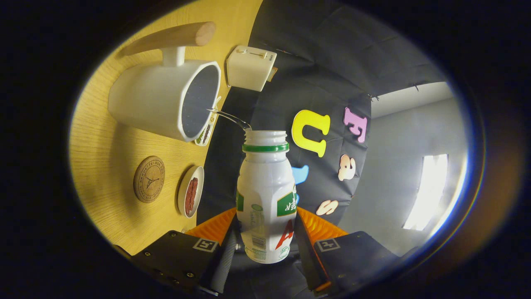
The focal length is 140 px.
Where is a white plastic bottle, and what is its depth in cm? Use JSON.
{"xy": [266, 207], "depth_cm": 9.8}
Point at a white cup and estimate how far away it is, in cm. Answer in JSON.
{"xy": [163, 94], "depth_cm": 5.6}
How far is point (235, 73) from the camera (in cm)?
44.0
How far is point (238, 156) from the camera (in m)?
0.79
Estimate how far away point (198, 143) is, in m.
0.38
